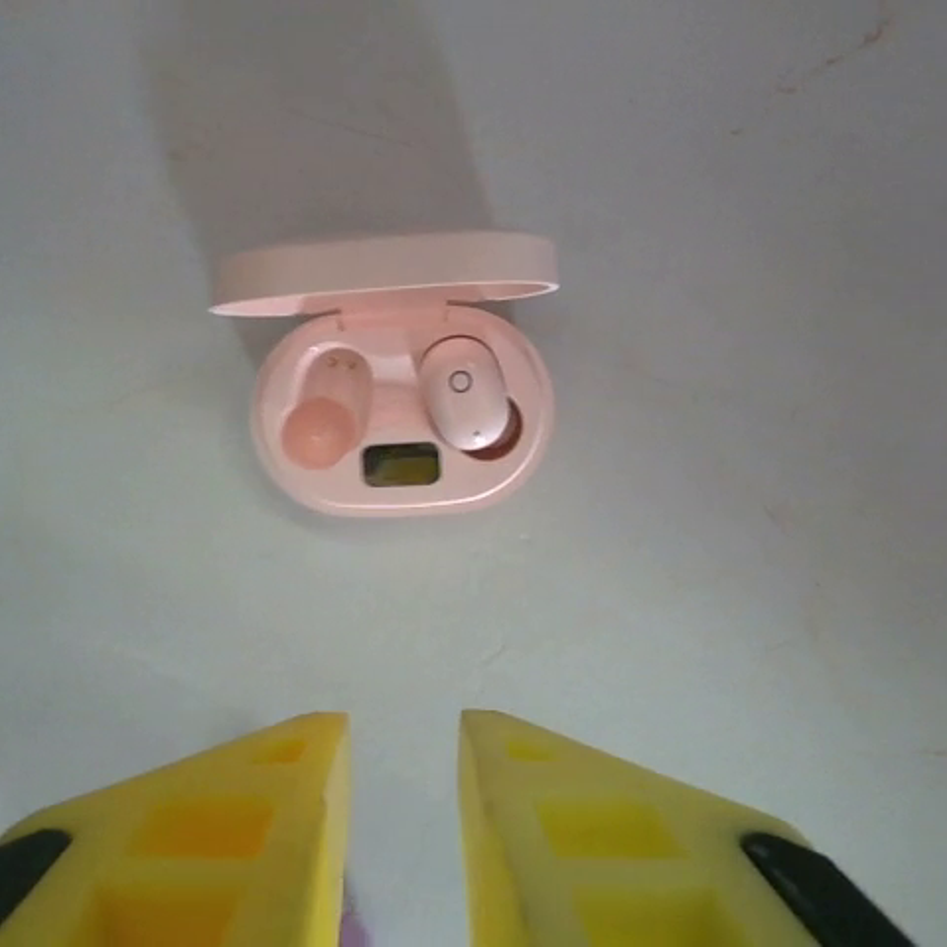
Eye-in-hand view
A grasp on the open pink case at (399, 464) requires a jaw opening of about 2.2 in.
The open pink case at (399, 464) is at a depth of 6.0 in.
